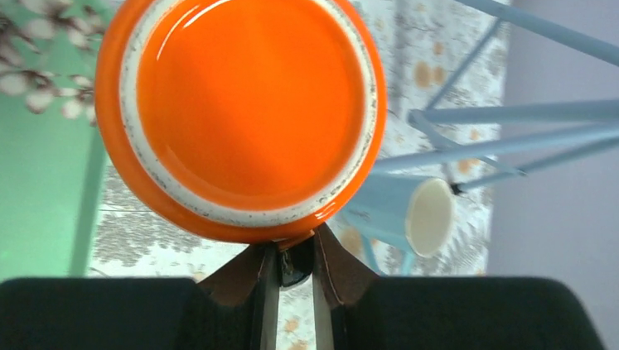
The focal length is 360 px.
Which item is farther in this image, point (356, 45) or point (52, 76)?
point (52, 76)

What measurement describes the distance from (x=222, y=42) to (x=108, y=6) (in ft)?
0.751

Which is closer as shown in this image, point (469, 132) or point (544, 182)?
point (469, 132)

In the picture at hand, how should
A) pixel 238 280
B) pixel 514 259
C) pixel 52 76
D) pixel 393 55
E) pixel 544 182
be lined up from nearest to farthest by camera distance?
pixel 238 280 < pixel 52 76 < pixel 393 55 < pixel 544 182 < pixel 514 259

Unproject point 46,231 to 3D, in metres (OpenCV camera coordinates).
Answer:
(-0.194, 0.042, 0.256)

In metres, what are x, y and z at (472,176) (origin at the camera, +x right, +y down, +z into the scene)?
(0.284, 0.003, 0.623)

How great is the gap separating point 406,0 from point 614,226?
497 mm

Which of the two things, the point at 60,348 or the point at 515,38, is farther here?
the point at 515,38

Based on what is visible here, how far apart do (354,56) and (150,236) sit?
267 mm

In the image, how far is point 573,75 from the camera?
0.614 metres

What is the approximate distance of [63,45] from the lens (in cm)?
25.2

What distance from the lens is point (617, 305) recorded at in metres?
0.588

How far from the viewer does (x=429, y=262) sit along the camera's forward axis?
0.570 metres

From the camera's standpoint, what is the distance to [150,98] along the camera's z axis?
94mm

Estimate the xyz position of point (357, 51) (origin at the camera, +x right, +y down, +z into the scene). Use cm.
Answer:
(1.4, -3.6, 10.4)

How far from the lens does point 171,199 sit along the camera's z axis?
0.312ft

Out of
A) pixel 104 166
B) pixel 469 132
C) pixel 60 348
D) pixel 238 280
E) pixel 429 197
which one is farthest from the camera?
pixel 469 132

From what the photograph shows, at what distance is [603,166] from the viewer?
0.589m

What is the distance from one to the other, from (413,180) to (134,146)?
30.8 centimetres

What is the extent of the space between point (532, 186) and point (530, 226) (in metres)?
0.077

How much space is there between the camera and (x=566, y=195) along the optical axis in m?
0.634

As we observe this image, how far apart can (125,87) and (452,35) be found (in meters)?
0.565

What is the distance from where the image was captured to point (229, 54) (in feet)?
0.326
